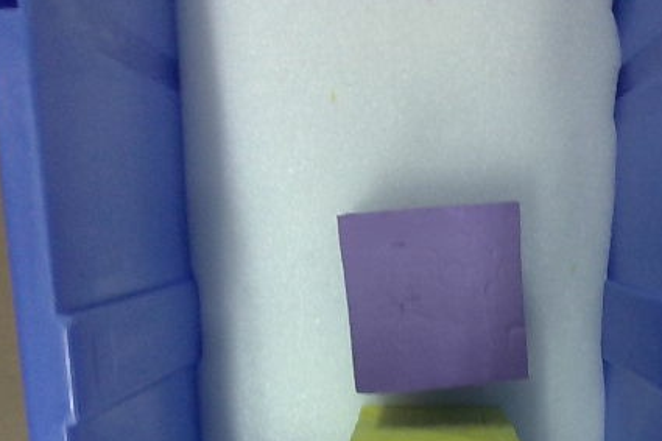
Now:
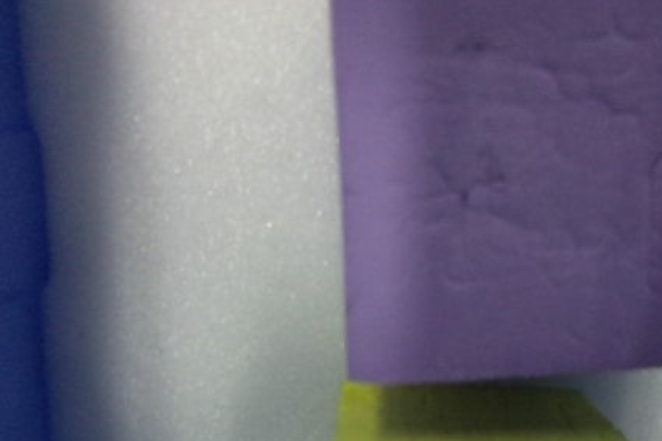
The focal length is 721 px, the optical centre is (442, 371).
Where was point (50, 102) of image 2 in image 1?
[203, 264]
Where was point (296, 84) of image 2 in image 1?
[330, 247]
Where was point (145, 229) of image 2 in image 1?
[252, 327]
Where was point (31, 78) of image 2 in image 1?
[194, 253]
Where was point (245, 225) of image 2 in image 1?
[305, 322]
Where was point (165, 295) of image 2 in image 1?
[263, 362]
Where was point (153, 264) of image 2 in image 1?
[256, 345]
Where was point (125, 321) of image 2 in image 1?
[241, 378]
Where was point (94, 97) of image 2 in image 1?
[225, 261]
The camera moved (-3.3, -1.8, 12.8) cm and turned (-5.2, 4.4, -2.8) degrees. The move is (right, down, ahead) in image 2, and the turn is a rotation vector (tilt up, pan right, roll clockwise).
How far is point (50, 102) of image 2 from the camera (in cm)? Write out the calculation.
Same point in image 1: (203, 264)
Lens distortion: small
Without the rotation = (203, 264) rotated by (5.2, -4.4, 2.8) degrees = (142, 178)
Parallax in x = 142 - 50 = 92 px
Pixels from centre = 142 - 442 = -300 px
Depth = (focal length × move right - pixels from centre × move ahead) / parallax = (721 × (-3.3) - (-300) × 12.8) / 92 = (-2379.3 - (-3840)) / 92 = 1460.7 / 92 = 15.9 cm
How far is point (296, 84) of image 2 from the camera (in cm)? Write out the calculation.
Same point in image 1: (330, 247)
Lens distortion: small
Without the rotation = (330, 247) rotated by (5.2, -4.4, 2.8) degrees = (278, 169)
Parallax in y = 169 - 84 = 85 px
Pixels from centre = 169 - 371 = -202 px
Depth = (focal length × move down - pixels from centre × move ahead) / parallax = (721 × (-1.8) - (-202) × 12.8) / 85 = (-1297.8 - (-2585.6)) / 85 = 1287.8 / 85 = 15.2 cm
